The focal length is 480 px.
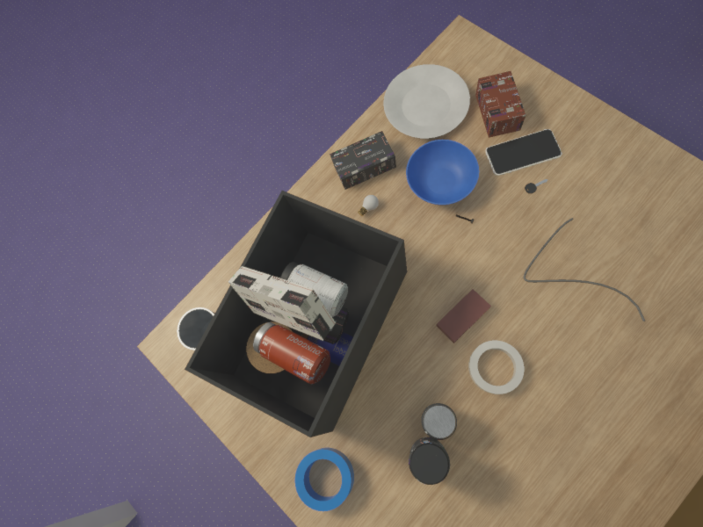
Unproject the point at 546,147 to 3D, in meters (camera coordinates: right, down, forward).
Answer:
(0.451, -0.268, 1.123)

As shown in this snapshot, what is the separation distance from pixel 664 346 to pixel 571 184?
39.0cm

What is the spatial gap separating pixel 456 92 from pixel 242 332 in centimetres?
76.6

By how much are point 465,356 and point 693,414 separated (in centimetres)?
44.0

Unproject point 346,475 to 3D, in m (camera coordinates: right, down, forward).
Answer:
(-0.009, 0.413, 0.943)

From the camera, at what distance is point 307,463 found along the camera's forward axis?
95.9 cm

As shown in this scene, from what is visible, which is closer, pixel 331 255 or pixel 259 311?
pixel 259 311

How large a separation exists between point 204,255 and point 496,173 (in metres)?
1.215

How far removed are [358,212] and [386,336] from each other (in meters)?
0.292

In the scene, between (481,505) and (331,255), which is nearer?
(481,505)

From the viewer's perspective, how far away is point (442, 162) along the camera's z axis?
1148mm

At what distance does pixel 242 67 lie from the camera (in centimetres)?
213.6

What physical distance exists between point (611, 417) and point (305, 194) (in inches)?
32.06

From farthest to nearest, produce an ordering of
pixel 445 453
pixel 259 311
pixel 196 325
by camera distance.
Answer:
pixel 196 325, pixel 259 311, pixel 445 453

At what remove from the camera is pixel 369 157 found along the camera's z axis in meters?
1.123

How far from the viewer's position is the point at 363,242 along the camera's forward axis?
100.5 centimetres

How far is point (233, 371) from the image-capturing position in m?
1.064

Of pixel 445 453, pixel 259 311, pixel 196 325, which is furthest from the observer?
pixel 196 325

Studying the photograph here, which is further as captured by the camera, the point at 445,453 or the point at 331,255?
the point at 331,255

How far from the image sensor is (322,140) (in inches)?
77.76

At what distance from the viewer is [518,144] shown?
3.722ft

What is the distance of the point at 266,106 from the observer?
2059mm

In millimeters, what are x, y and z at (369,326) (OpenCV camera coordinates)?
(34, 118, 912)
